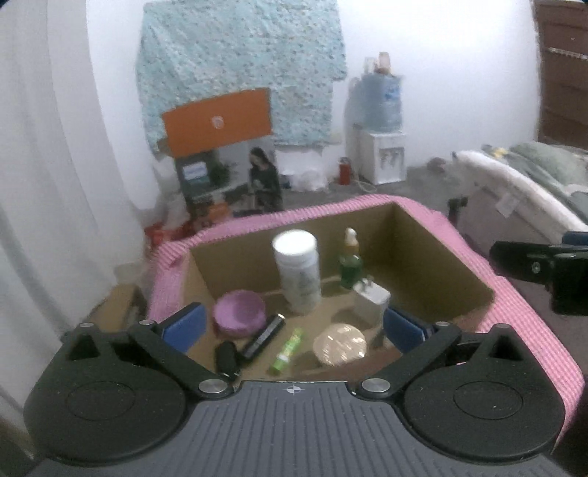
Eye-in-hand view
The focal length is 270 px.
Q: How much distance separates the camera from the surface at (112, 155)?
A: 41.5 in.
Q: If you measured from the camera, would the surface at (319, 406) or the surface at (243, 330) be closer?
A: I'd say the surface at (319, 406).
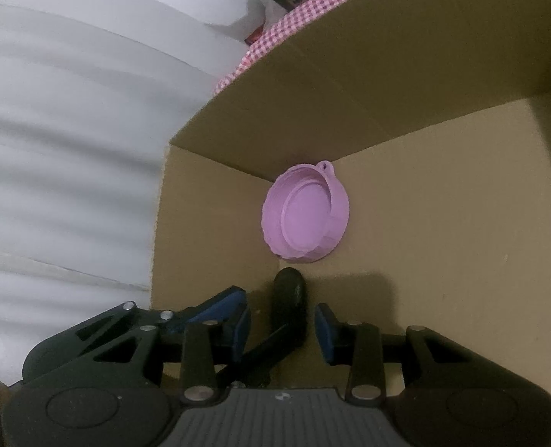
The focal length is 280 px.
Q: How much distance separates the camera from the surface at (207, 327)?
A: 3.6 in.
Q: If you measured from the camera, would the surface at (521, 294) or the surface at (107, 254) be closer?
A: I'd say the surface at (521, 294).
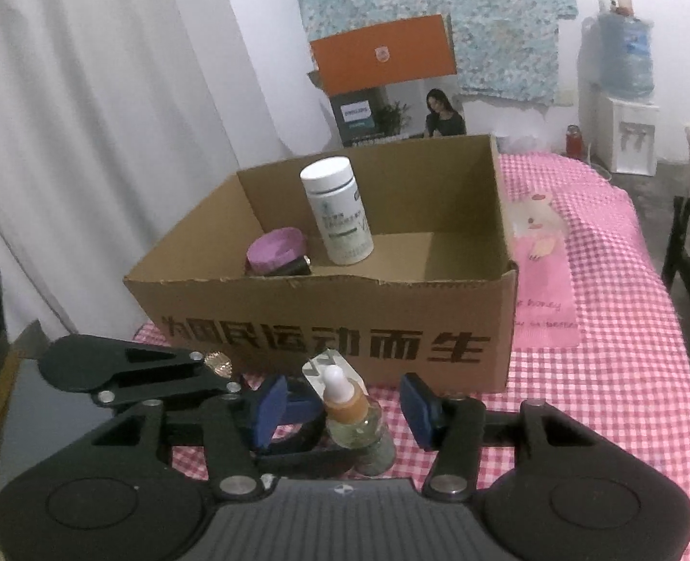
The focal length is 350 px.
Q: How much distance separates the camera from the surface at (547, 116)?
A: 55.9 in.
Q: If you measured from the camera, would the surface at (400, 83) or the surface at (271, 340) be closer?
A: I'd say the surface at (271, 340).
